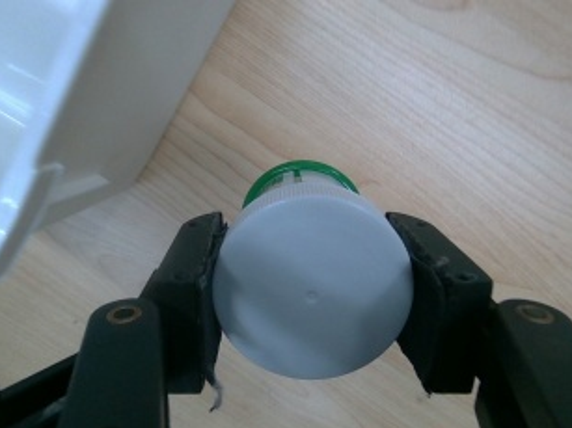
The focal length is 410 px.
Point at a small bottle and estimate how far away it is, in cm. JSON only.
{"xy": [312, 285], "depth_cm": 8.2}
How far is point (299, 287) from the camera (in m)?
0.08
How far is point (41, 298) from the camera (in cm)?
25.0
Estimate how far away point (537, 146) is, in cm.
20.7
